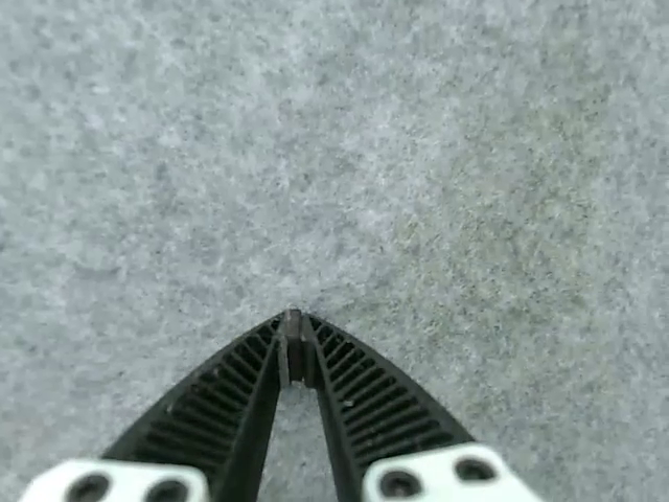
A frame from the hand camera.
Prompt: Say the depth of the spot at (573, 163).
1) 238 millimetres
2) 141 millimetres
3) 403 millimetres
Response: 2

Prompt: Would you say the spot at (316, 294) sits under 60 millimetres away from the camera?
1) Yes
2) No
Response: 2

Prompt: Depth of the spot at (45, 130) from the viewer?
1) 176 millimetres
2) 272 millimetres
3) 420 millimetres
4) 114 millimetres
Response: 4

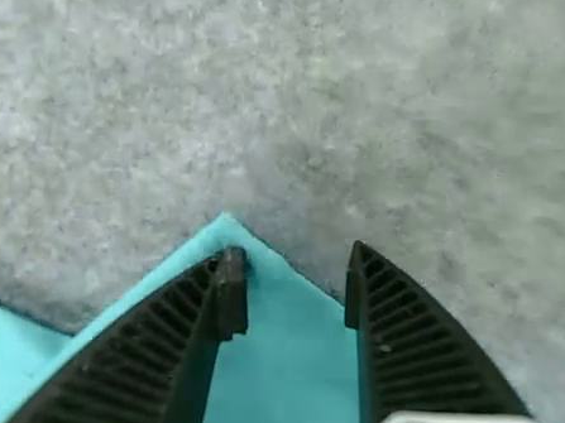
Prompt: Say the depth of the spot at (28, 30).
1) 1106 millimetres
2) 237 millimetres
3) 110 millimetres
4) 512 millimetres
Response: 3

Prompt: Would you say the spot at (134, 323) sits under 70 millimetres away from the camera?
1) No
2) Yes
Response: 1

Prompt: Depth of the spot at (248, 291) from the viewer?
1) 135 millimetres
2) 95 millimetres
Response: 1

